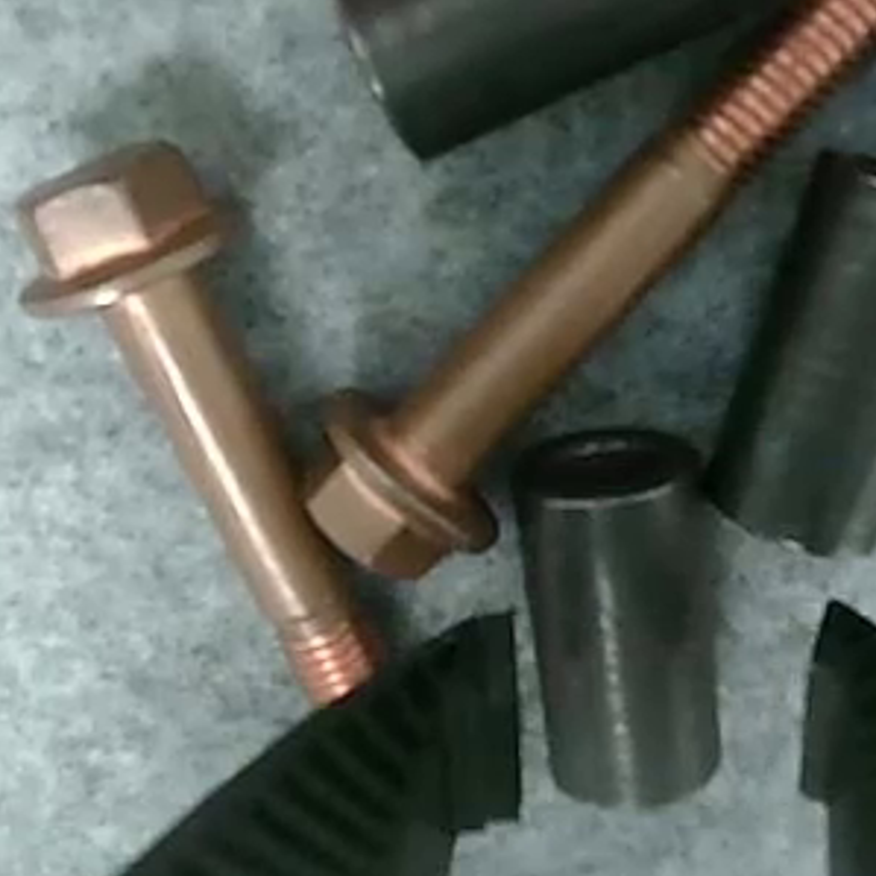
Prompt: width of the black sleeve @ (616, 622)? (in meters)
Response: approx. 0.019 meters

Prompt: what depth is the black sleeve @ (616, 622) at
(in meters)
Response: approx. 0.124 meters

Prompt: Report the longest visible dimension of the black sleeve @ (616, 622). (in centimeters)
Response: approx. 3.8 centimeters

